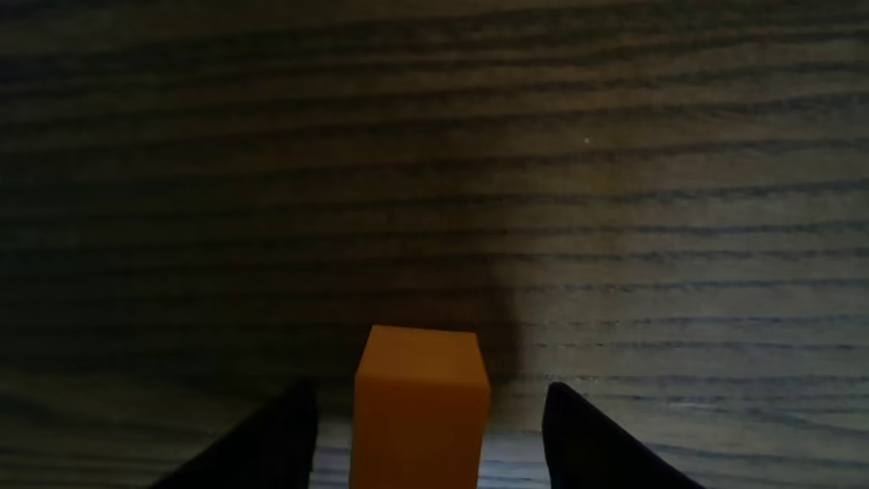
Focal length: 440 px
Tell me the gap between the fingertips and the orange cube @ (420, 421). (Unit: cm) ~1.7 cm
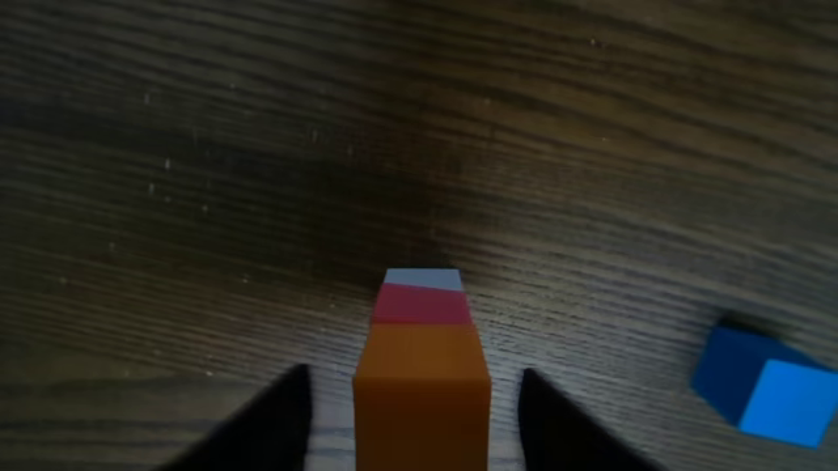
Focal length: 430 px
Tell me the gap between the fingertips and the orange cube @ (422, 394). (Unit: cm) ~1.7 cm
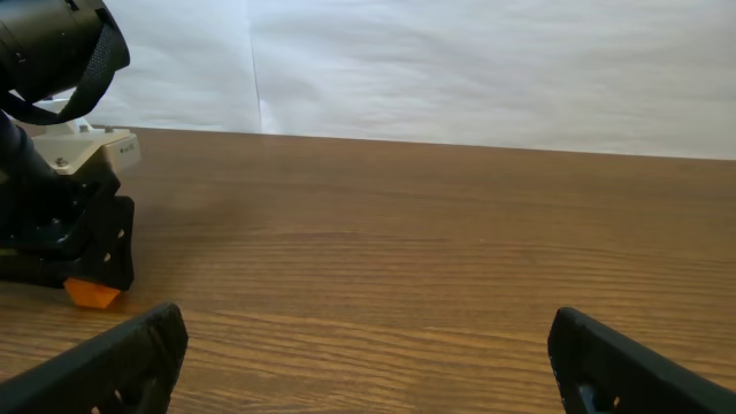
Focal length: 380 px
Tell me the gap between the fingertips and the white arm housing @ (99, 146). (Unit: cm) ~28.1 cm
